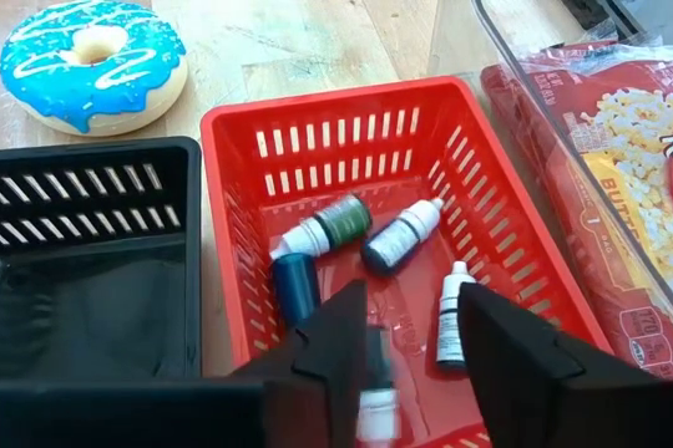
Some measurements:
Aligning with the red basket at <333, 118>. Lateral correction? Vertical correction? Roughly is fine. Answer: 3 centimetres to the left / 4 centimetres up.
Operator here: in the gripper camera, should I jog up or down to aim at the small white-capped bottle at <377, 392>? Answer: Down.
how far ahead of the gripper tips is the red basket at <333, 118> along its axis
Roughly is fine. Answer: Approx. 9 centimetres.
With 5 centimetres more along my pointing direction, would I still be short of the small white-capped bottle at <377, 392>? Yes or no? Answer: No.
